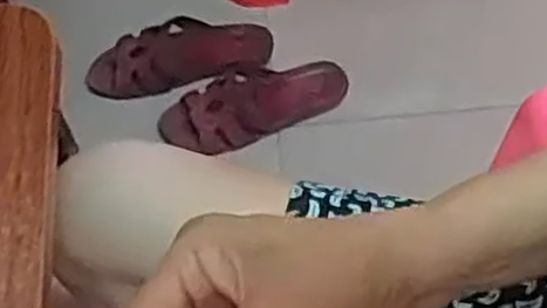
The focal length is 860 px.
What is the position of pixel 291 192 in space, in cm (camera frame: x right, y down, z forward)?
(1.2, 2.4, 54.9)

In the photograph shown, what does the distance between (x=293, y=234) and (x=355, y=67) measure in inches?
36.55

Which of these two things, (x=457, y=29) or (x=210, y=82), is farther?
(x=457, y=29)

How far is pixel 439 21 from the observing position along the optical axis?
3.908 ft

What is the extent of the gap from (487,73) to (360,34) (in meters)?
0.208

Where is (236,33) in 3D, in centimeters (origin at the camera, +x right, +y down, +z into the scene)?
(-4.7, -15.3, 109.4)

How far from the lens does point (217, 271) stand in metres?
0.319

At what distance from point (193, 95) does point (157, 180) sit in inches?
19.31

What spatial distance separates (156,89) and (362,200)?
581mm

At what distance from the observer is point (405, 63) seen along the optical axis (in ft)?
4.065

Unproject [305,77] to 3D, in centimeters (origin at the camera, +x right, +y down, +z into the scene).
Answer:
(3.8, -9.1, 102.3)

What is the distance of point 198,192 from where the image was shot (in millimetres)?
546

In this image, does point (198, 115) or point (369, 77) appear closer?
point (198, 115)

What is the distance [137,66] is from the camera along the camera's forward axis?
1.062 meters

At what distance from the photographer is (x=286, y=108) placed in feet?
3.352

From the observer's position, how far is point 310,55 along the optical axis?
1201 mm

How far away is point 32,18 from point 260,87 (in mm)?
564

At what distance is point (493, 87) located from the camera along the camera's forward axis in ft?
4.173

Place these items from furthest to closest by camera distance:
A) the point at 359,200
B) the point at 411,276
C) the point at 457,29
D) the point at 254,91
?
the point at 457,29 > the point at 254,91 > the point at 359,200 > the point at 411,276

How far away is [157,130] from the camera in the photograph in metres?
1.024

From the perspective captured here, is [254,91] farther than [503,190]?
Yes

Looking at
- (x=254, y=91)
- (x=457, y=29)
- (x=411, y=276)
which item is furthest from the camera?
(x=457, y=29)
